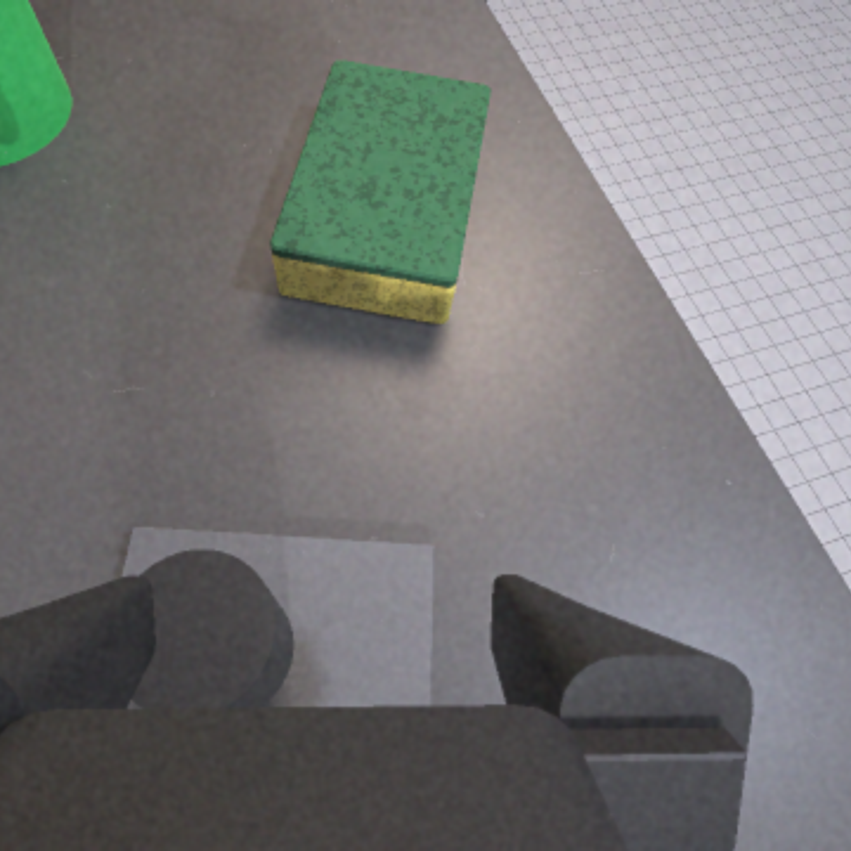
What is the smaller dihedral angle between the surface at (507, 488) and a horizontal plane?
0 deg
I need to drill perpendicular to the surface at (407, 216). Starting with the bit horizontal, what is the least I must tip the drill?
90 deg
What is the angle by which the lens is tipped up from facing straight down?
26 deg
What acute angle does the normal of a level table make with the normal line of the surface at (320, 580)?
0 deg
